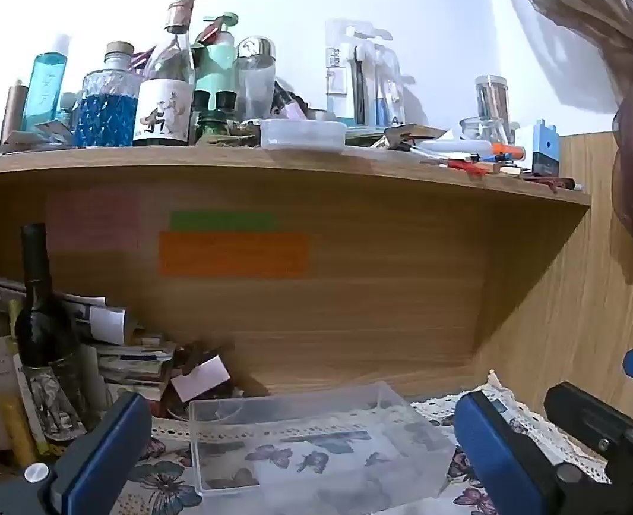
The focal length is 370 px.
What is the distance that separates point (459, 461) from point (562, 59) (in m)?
0.620

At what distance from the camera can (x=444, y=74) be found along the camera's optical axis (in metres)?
0.547

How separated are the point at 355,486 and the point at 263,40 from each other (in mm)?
471

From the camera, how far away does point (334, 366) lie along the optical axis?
0.547m

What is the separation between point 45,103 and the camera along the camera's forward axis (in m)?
0.296

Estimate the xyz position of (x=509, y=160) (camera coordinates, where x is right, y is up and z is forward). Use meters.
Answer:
(0.221, 0.115, 0.368)

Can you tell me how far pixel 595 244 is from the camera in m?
0.361

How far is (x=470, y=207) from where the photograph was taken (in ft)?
1.853

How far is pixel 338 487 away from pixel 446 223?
16.72 inches

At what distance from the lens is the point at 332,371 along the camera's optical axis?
1.797ft

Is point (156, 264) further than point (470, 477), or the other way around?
point (156, 264)

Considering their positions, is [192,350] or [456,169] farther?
[192,350]

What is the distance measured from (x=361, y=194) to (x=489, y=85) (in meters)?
0.276

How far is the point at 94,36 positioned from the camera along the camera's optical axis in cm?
40.1

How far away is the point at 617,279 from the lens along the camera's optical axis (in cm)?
32.5

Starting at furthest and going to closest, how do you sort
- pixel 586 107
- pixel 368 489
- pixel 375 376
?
pixel 375 376
pixel 586 107
pixel 368 489

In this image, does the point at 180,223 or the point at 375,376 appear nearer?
the point at 180,223

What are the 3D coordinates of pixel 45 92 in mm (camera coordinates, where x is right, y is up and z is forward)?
(-297, 194, 293)

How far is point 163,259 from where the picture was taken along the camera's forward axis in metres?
0.465

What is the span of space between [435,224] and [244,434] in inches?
16.33

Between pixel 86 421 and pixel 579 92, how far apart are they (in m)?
0.772

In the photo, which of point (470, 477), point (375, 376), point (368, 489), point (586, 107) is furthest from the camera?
point (375, 376)

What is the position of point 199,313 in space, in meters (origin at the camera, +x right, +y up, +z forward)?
(-0.163, -0.076, 0.487)
